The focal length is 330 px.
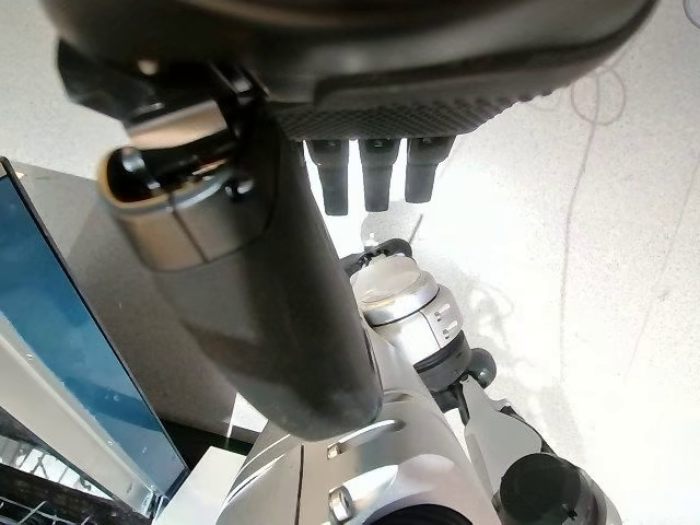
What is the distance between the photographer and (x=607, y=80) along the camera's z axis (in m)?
0.593

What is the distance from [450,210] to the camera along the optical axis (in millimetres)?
636

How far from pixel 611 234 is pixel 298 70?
0.774 meters

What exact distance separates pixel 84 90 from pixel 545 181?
0.707 metres

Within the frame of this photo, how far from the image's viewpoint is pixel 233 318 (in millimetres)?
63

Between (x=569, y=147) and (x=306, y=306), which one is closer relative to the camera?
(x=306, y=306)

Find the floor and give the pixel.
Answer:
(613, 275)

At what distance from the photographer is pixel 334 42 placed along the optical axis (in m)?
0.046

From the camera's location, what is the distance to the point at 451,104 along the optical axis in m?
0.060

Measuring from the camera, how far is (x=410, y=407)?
0.156 meters

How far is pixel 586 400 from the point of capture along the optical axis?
27.93 inches

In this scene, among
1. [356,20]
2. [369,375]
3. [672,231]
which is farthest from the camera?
[672,231]

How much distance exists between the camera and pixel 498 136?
23.86 inches

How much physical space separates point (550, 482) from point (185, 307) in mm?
354

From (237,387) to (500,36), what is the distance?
0.083 m

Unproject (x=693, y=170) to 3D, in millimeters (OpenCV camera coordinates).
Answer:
(650, -195, 614)

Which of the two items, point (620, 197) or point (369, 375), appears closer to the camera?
point (369, 375)

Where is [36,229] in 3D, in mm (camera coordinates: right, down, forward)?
(-235, -34, 249)
